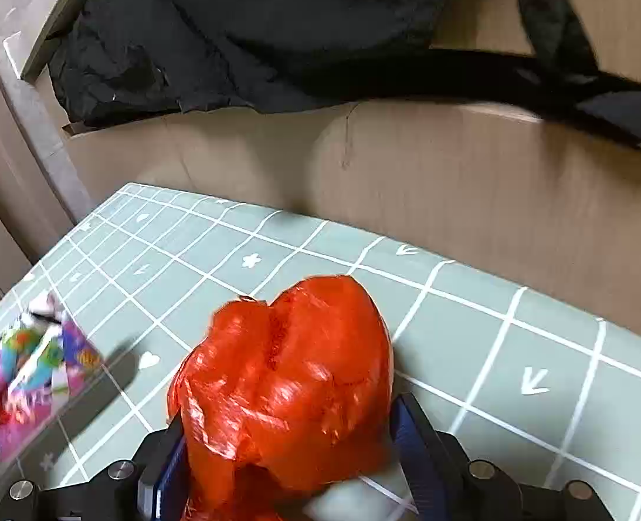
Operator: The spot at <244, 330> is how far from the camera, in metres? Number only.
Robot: 0.110
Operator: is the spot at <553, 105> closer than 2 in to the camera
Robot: no
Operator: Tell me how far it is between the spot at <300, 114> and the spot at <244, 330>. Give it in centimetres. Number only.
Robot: 15.9
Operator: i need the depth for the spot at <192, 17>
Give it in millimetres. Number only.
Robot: 178
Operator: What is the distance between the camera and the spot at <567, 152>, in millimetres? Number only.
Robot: 128
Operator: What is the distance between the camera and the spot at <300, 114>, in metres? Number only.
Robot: 0.218
